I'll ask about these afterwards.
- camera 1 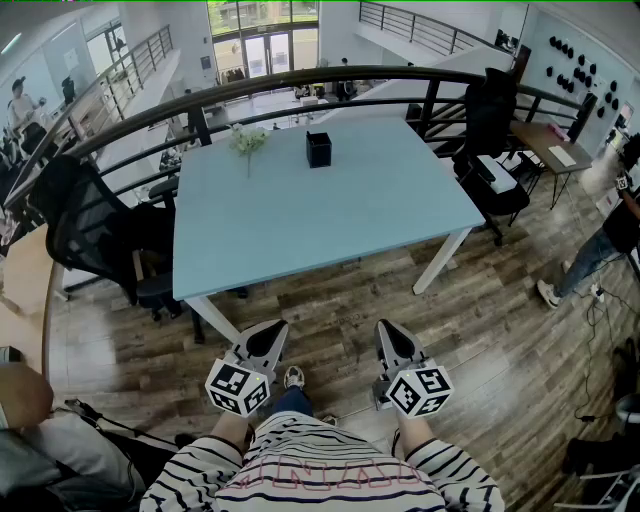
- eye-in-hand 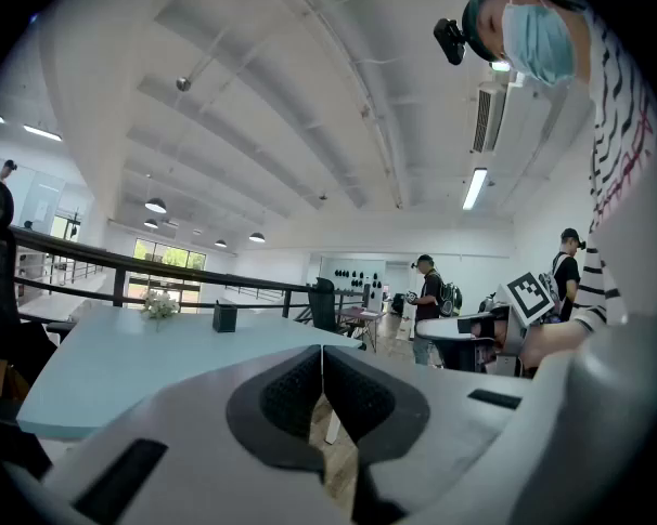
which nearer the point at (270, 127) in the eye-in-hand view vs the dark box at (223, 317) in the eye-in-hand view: the dark box at (223, 317) in the eye-in-hand view
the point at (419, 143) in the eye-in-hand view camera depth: 2.4 m
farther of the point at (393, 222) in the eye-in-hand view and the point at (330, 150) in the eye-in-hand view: the point at (393, 222) in the eye-in-hand view
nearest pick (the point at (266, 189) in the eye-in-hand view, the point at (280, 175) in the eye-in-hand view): the point at (280, 175) in the eye-in-hand view
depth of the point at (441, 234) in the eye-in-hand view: 3.9 m
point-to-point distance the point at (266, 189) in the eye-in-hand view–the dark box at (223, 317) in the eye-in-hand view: 5.1 m
